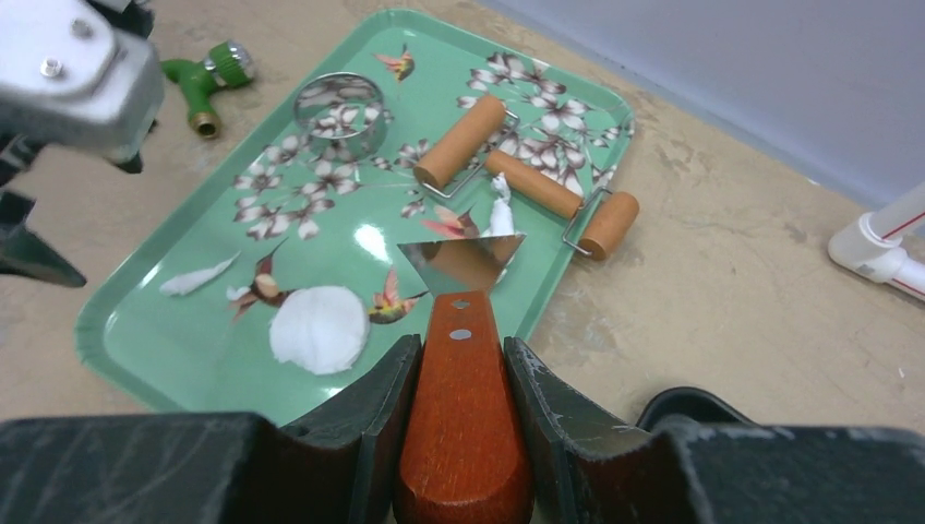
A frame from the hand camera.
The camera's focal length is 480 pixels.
the depth move for the green tray @ (x=191, y=362) to reach the reddish-brown wooden handle @ (x=464, y=466), relative to the camera, is closer
the wooden roller @ (x=454, y=150) is the destination; in depth from the camera, the reddish-brown wooden handle @ (x=464, y=466) goes farther
In this shot, the vertical image direction of the wooden roller @ (x=454, y=150) with respect to the reddish-brown wooden handle @ (x=464, y=466) is up.
Which way the reddish-brown wooden handle @ (x=464, y=466) moves to reach the green tray @ (x=191, y=362), left or right in the image: left.
The vertical direction in the picture that takes the green tray @ (x=191, y=362) to the wooden roller @ (x=454, y=150) is up.
From the camera's view, relative to the wooden roller @ (x=454, y=150), the green tray @ (x=191, y=362) is on the left.
